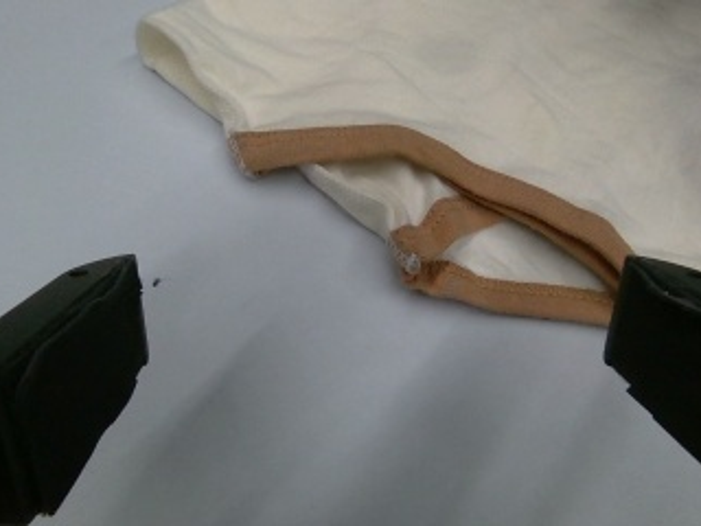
From the viewpoint of this photo, point (259, 161) is 13.9 cm away.
Point (305, 139) sits 14.1 cm from the camera.
The distance of point (110, 421) from point (430, 207) is about 10.0 cm.
Seen from the camera, point (110, 421) lies at a depth of 7.6 cm.
Point (401, 312) sits 12.9 cm from the camera.
Taking depth into account, point (395, 478) and point (259, 161) are 9.3 cm apart.
